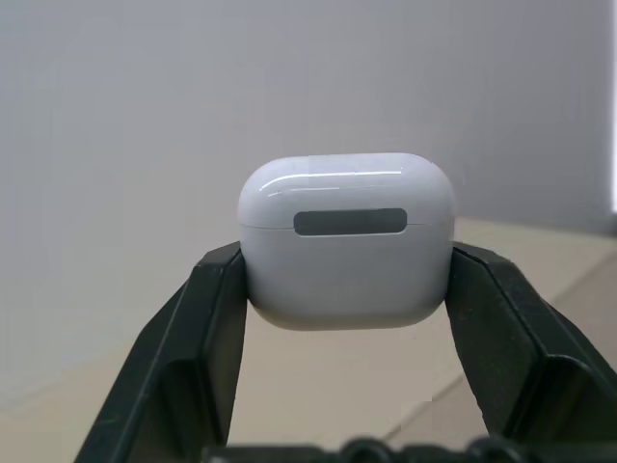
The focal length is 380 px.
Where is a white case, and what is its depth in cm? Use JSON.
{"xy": [345, 241], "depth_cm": 8.3}
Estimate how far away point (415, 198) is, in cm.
8.1
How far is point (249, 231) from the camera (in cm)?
8.3
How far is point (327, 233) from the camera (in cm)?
8.3
